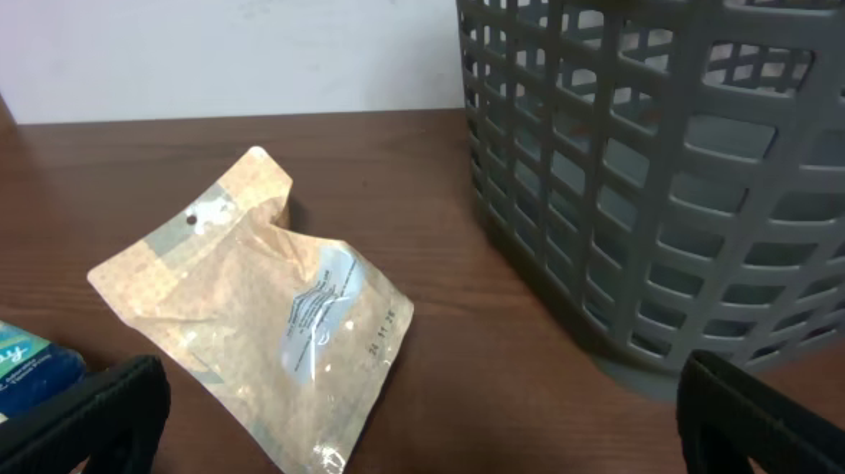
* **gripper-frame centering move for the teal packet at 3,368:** Left: 7.4 inches; down: 3.7 inches
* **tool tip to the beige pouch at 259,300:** 7.9 inches
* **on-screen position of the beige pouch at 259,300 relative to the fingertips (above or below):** Above
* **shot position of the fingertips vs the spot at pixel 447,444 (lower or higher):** Higher
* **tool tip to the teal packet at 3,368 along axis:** 3.9 inches
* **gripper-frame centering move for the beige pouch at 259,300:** Left: 3.0 inches; down: 3.8 inches
